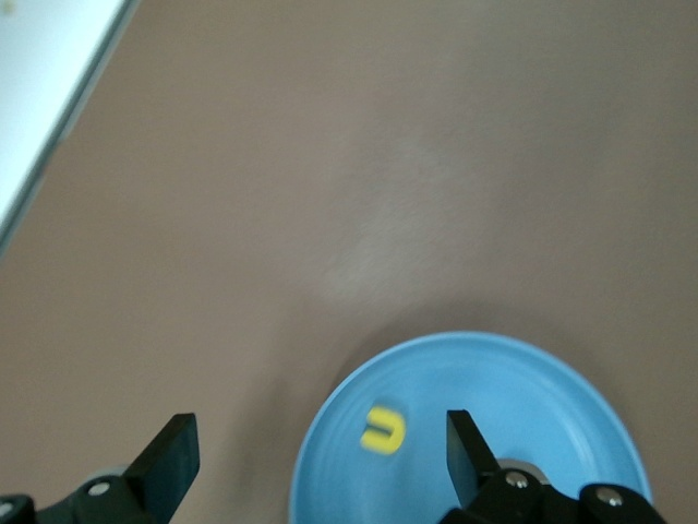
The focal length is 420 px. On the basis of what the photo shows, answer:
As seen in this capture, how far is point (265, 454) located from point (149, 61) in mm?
291

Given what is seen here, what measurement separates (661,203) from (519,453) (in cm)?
18.5

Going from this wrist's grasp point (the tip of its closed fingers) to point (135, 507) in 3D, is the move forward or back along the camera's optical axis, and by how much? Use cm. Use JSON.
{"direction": "back", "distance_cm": 6.9}

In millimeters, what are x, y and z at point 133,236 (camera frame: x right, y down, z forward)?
(-152, -19, 293)

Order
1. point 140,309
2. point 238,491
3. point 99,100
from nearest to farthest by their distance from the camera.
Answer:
point 238,491 < point 140,309 < point 99,100

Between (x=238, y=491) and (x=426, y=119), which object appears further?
(x=426, y=119)

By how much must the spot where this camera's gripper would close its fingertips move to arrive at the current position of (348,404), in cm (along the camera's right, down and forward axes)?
(0.9, 2.5, 9.1)

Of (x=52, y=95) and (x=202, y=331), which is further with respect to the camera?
(x=52, y=95)

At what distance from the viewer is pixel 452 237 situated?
0.28m

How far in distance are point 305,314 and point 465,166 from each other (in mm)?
146

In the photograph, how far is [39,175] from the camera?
0.30 m

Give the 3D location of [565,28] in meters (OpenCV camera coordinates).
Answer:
(0.150, -0.165, 0.293)

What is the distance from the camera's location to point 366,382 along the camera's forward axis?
0.834 feet

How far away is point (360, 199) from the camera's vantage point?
11.26 inches

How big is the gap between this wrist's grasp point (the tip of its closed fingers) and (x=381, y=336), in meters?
0.11

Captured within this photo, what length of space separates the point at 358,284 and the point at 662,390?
0.651 ft

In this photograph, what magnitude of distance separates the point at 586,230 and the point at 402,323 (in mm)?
134

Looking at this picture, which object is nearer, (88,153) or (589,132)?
(589,132)

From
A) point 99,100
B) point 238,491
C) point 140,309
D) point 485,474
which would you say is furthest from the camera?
point 99,100

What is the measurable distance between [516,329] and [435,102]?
162 millimetres

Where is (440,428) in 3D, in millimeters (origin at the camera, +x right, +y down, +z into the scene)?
(54, 101, 257)

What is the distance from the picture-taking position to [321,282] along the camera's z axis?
28.0 centimetres

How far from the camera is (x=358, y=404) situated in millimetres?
256

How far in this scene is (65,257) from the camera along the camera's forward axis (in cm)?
29.5

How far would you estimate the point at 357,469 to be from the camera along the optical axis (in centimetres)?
25.7

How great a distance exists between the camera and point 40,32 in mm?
320

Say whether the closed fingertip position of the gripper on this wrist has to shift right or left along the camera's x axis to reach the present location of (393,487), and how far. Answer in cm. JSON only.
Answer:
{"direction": "right", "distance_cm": 3.6}
